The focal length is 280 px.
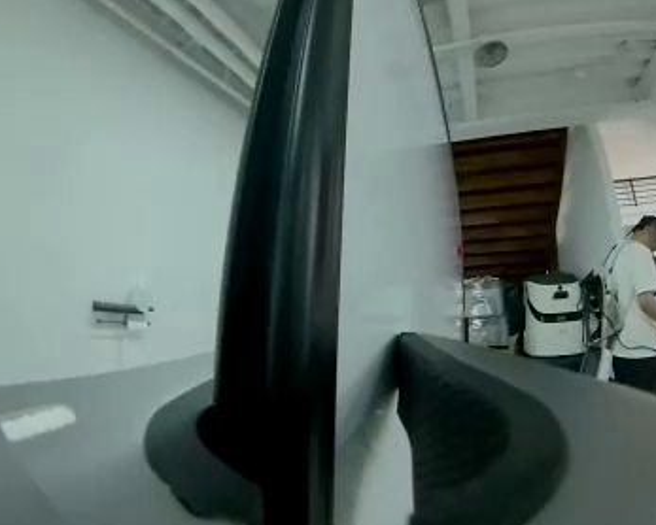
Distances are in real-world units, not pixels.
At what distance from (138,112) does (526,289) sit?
3391 mm

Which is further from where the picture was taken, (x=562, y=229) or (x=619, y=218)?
(x=562, y=229)

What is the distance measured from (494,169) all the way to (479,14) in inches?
67.36

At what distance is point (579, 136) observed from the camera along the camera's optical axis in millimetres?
1753

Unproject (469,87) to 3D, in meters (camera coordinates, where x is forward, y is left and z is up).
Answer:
(1.560, -0.970, 1.177)

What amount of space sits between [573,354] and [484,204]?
1.76 meters

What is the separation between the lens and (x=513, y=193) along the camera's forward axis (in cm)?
257.2

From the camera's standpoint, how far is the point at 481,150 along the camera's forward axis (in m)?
2.37

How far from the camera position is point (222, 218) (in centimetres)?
173.3

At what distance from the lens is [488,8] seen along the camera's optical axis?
102.4cm

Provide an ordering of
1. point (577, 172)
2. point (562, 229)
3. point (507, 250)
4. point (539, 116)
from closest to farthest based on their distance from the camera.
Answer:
point (539, 116)
point (577, 172)
point (562, 229)
point (507, 250)

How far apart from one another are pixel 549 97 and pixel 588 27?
3.028ft

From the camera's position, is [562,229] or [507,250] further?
[507,250]

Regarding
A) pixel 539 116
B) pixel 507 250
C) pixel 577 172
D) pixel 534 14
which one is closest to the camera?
pixel 534 14

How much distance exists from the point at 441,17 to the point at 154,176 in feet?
5.94

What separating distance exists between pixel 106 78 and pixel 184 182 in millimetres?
681

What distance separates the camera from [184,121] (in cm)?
146.0

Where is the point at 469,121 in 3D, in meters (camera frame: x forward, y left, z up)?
(1.931, -1.145, 1.111)

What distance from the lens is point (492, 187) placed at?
2.62 m

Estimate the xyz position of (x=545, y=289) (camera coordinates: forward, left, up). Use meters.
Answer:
(2.284, -2.022, -0.344)

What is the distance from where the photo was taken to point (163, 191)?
138.9 cm

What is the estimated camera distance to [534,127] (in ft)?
5.89

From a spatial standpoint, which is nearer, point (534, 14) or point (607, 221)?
point (534, 14)
